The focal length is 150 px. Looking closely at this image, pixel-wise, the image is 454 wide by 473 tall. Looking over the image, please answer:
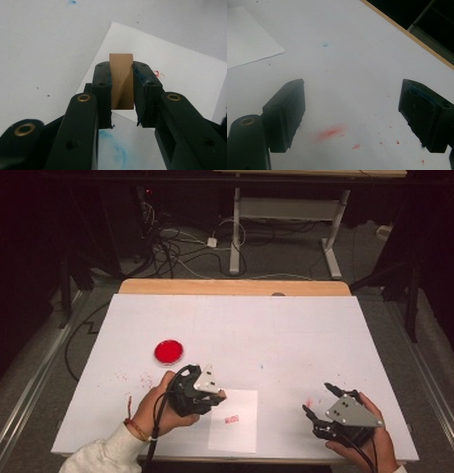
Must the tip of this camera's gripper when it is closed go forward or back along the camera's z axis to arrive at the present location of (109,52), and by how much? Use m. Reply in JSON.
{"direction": "forward", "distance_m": 0.086}

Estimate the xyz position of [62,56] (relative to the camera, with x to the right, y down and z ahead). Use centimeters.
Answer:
(-6.7, -3.7, 19.9)

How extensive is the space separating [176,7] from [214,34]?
6.0cm

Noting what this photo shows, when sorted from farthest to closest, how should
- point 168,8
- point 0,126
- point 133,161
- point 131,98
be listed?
point 168,8, point 0,126, point 133,161, point 131,98

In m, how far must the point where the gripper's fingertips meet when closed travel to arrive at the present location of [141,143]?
0.09

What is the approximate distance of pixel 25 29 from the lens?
0.710 ft

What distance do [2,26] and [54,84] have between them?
128 mm

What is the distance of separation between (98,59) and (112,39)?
3.1 centimetres

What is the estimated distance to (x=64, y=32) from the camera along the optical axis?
20.9 centimetres

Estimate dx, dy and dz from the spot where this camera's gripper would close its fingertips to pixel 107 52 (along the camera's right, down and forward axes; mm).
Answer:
(-12, -36, 86)

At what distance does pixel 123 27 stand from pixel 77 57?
71 millimetres

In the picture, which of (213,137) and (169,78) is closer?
(213,137)

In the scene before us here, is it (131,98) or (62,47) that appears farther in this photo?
(62,47)

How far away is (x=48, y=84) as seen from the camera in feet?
0.62

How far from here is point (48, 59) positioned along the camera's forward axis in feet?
0.66

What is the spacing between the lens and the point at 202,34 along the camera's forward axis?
7.38 inches

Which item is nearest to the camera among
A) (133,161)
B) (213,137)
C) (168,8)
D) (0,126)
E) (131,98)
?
(213,137)

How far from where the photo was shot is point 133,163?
15.7 centimetres

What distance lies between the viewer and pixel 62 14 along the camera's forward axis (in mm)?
217

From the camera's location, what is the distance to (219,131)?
0.06 m

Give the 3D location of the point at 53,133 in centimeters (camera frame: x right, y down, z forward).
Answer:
(-2.6, 2.1, 6.5)

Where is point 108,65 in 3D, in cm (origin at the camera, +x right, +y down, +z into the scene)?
(-0.3, -1.3, 10.0)

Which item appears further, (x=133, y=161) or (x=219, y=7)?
(x=219, y=7)

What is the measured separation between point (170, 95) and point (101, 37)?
14.8cm

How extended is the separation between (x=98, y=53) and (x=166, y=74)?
0.09 meters

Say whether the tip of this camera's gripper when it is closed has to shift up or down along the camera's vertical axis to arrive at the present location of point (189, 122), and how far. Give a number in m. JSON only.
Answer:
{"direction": "down", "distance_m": 0.019}

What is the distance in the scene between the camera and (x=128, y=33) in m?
0.20
